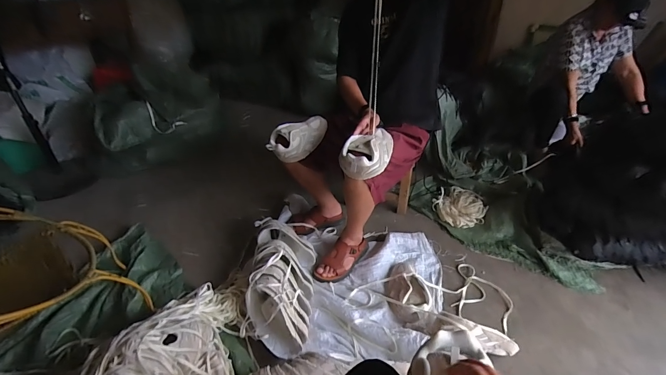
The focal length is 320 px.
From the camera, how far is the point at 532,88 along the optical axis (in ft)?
6.844

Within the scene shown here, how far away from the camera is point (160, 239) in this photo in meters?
1.908

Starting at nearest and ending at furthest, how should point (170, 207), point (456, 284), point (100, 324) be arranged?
point (456, 284)
point (100, 324)
point (170, 207)

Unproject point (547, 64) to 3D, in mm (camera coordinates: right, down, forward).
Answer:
(1301, -742, 1954)

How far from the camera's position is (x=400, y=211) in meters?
1.730

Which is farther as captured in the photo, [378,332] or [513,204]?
[513,204]

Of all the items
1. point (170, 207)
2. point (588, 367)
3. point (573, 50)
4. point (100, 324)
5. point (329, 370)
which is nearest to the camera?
point (329, 370)

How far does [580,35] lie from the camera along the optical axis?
5.830 feet

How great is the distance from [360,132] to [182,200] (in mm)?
1674

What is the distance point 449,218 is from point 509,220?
30.9 cm

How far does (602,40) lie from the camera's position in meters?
1.821

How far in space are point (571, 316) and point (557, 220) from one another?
543 mm

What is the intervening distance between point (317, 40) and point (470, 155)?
1.457 metres

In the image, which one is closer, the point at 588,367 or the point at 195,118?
the point at 588,367

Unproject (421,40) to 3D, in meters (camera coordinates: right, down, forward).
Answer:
(0.334, -0.557, 1.225)

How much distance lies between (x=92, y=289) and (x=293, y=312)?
58.93 inches

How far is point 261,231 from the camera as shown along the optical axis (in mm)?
1503

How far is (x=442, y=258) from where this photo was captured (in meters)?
1.460

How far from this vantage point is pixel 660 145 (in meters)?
1.136

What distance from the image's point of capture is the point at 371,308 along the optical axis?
1201 millimetres

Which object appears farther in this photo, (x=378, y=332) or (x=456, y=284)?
(x=456, y=284)

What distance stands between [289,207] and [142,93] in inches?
53.14

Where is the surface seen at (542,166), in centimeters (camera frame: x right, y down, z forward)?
(137.6, -13.6, 212.4)
